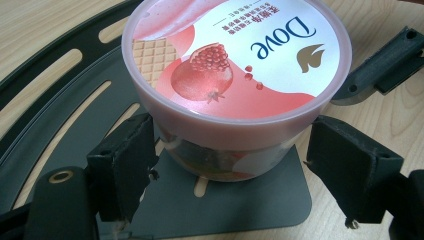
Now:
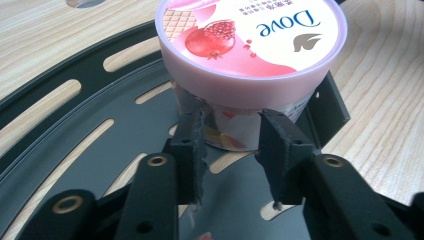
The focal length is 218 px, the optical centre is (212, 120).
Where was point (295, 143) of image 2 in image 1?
on the gripper
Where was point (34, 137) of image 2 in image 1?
[49, 97]
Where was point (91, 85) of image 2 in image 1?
[90, 54]
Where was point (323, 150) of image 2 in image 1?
hidden
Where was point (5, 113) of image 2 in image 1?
[26, 74]
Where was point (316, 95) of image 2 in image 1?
hidden
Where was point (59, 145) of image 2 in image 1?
[69, 102]
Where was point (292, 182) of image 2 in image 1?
on the gripper
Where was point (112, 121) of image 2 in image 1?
[110, 82]
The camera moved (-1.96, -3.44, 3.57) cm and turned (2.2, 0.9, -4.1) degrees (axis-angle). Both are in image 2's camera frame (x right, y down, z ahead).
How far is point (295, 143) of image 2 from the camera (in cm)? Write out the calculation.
Same point in image 1: it moves with the camera, so can't triangulate
Depth ~ 7.3 cm
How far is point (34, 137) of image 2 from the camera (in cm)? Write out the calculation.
Same point in image 1: (49, 97)
Lens distortion: small
Without the rotation = (49, 97) rotated by (-2.2, -0.9, 4.1) degrees = (46, 93)
Disparity in y = 93 - 137 = -44 px
Pixels from centre = 93 - 120 = -27 px
Depth = (focal length * move down - pixels from centre * move ahead) / disparity = (218 * (-3.44) - (-27) * 3.57) / (-44) = (-749.92 - (-96.39)) / (-44) = -653.53 / (-44) = 14.9 cm
